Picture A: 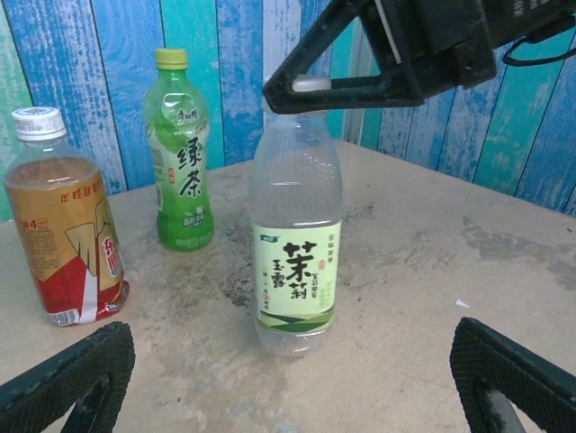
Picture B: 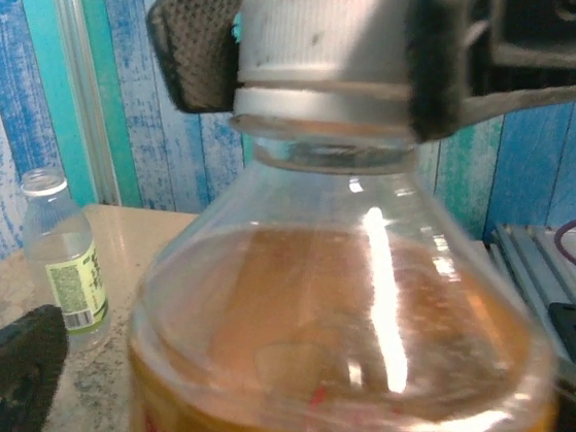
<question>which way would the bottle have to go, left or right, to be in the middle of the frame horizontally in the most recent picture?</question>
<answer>right</answer>
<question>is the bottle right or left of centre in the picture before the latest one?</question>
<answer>left</answer>
